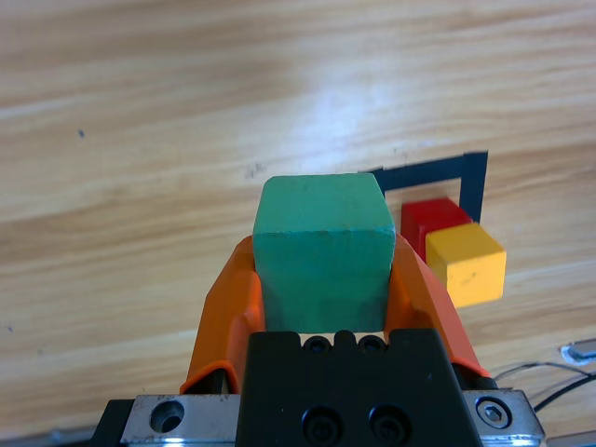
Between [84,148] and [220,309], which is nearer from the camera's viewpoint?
[220,309]

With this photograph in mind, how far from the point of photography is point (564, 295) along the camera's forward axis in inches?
14.36

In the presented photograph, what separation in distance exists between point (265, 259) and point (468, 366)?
5.9 centimetres

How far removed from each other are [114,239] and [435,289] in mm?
266

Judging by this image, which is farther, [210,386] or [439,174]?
[439,174]

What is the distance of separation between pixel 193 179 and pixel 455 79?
20.0cm

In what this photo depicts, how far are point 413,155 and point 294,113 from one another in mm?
96

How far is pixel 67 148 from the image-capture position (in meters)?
0.255

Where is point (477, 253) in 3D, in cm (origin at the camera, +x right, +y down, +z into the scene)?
(11.6, 1.8, 23.5)

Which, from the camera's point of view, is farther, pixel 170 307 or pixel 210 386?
pixel 170 307

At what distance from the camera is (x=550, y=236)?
32.6cm

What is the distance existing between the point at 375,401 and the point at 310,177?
81mm

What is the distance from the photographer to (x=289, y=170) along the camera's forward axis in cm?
27.6

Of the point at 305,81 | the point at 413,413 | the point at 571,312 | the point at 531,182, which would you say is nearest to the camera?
the point at 413,413

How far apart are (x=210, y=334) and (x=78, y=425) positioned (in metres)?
0.425

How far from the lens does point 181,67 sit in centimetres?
23.6

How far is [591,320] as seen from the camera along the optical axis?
0.386 metres

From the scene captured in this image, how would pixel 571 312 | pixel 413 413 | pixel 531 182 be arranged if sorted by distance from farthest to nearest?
pixel 571 312 → pixel 531 182 → pixel 413 413

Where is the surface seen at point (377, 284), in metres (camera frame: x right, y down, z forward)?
(0.024, 0.018, 0.111)

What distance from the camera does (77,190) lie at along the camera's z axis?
0.270m

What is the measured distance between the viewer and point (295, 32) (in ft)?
0.757

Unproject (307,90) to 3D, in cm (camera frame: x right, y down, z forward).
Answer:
(0.7, -9.2, 24.9)

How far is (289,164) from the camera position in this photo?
0.274m
